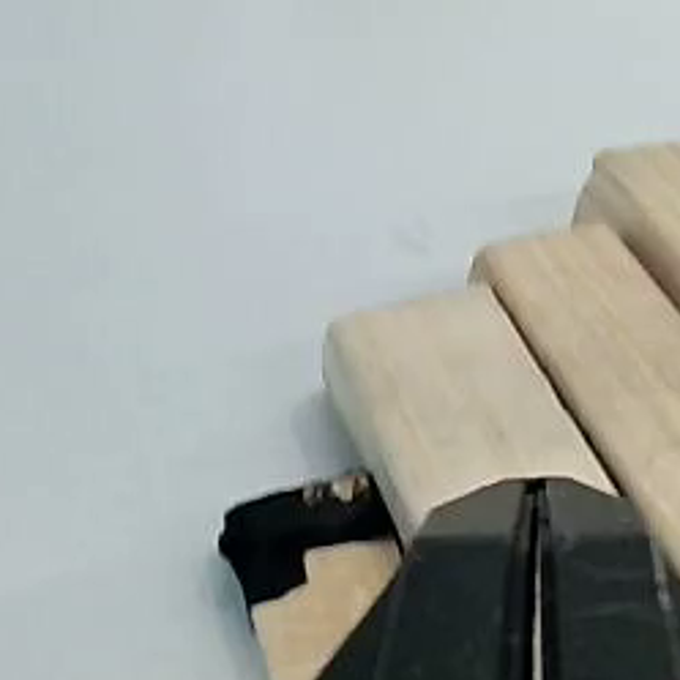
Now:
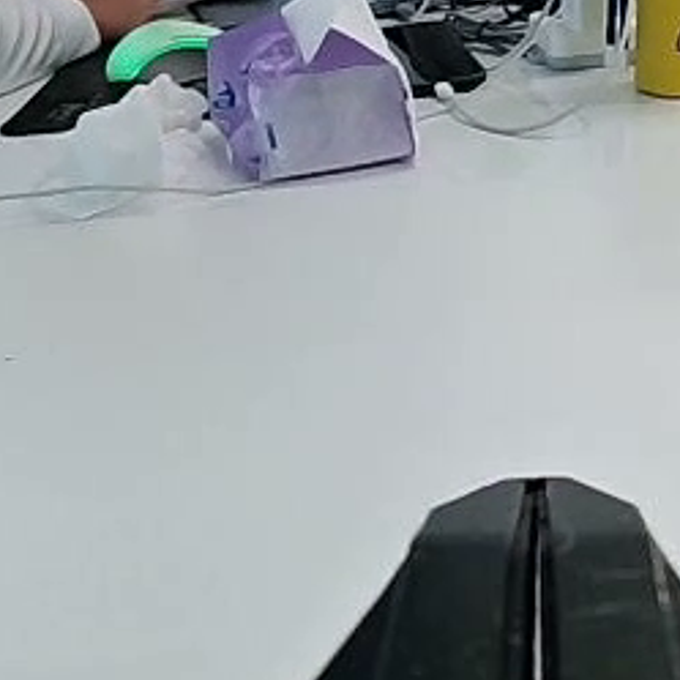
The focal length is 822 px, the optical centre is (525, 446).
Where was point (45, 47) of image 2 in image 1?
out of view
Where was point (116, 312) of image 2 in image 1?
out of view
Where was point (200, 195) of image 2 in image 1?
out of view
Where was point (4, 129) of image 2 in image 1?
out of view
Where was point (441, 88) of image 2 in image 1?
out of view
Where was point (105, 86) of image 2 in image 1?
out of view
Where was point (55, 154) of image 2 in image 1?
out of view
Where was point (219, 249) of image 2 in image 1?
out of view
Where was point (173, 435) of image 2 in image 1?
out of view
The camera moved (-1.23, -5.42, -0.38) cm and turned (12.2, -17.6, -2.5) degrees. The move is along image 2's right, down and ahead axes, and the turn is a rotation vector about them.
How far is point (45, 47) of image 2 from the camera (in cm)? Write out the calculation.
Match in image 1: out of view, so can't triangulate
Estimated depth ~ 66.8 cm
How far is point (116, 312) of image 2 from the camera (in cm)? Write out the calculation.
Match in image 1: out of view, so can't triangulate
Estimated depth ~ 36.4 cm
